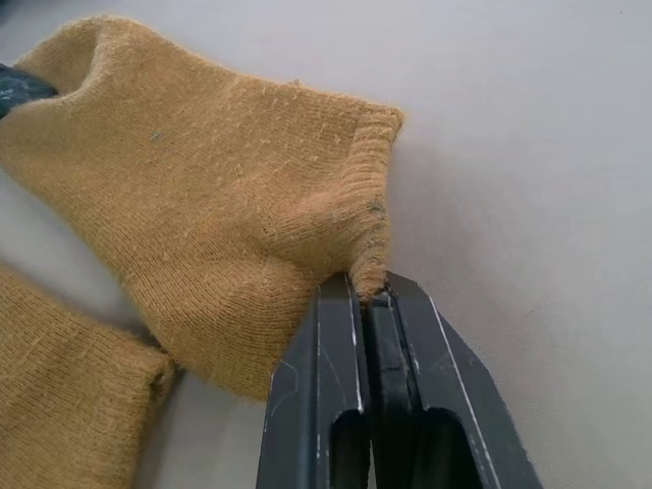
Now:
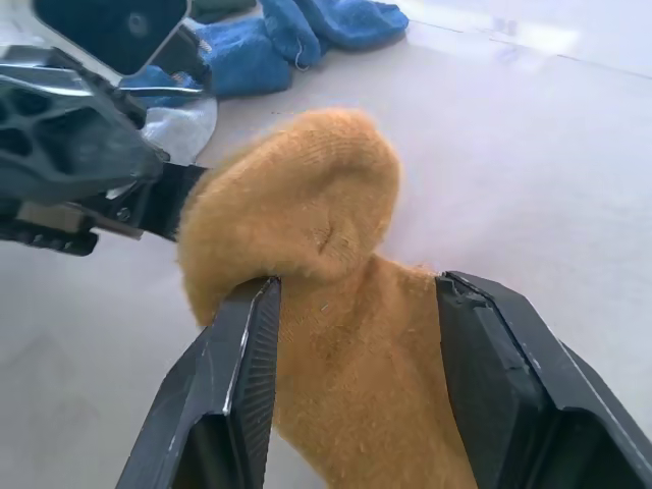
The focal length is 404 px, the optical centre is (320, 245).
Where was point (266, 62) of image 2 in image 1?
out of view
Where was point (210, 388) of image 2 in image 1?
on the gripper
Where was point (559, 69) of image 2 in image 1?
out of view
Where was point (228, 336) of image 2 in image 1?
on the gripper
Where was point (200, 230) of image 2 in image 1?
moved
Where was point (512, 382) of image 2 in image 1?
on the gripper
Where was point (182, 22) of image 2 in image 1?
out of view
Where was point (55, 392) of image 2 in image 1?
out of view
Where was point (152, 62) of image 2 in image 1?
out of view
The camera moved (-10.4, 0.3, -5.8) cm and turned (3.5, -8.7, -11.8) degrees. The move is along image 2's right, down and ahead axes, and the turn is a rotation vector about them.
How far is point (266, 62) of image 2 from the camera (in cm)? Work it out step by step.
Match in image 1: out of view, so can't triangulate
Depth ≈ 27.4 cm
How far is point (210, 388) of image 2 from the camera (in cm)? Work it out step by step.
Match in image 1: it moves with the camera, so can't triangulate
Depth ≈ 6.2 cm
